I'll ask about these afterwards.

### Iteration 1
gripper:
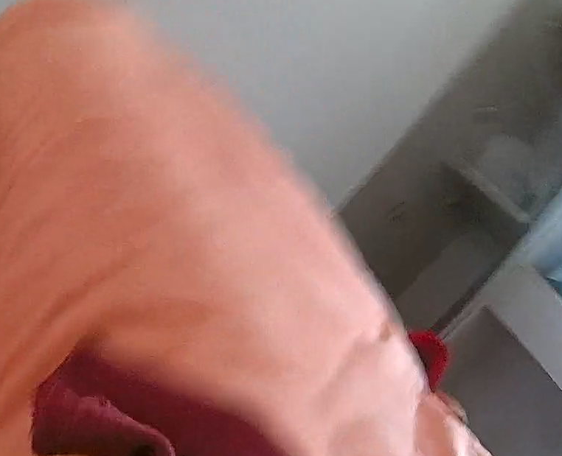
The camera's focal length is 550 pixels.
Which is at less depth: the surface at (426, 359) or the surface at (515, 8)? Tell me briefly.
The surface at (426, 359) is closer to the camera.

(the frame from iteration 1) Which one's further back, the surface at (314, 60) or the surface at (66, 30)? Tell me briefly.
The farther one is the surface at (314, 60).

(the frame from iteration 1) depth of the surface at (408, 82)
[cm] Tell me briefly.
It's roughly 184 centimeters from the lens.


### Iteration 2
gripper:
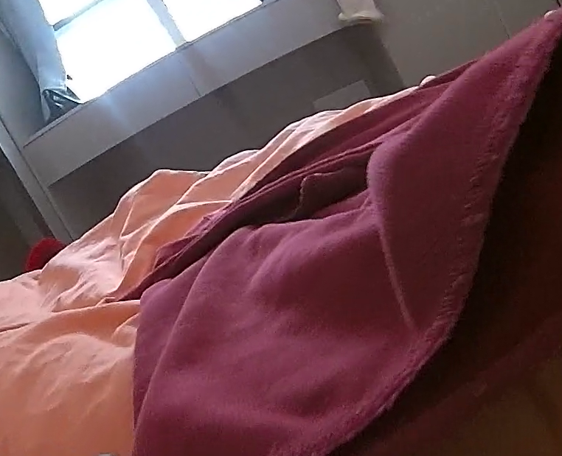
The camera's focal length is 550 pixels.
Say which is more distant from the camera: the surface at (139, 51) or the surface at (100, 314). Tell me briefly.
The surface at (139, 51) is further.

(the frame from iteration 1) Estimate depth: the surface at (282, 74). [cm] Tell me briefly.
About 158 centimeters from the camera.

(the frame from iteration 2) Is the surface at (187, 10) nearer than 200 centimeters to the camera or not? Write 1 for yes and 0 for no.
0

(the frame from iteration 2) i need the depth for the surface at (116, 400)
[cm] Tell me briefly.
It's roughly 23 centimeters from the lens.

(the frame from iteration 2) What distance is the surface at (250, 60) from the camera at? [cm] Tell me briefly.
It's about 192 centimeters away.

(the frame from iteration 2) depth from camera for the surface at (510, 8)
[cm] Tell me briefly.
I'd estimate 182 centimeters.

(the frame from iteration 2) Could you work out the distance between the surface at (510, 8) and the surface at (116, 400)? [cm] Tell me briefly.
Straight line: 206 centimeters.

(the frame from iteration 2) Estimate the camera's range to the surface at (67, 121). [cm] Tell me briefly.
The camera is 196 centimeters from the surface at (67, 121).

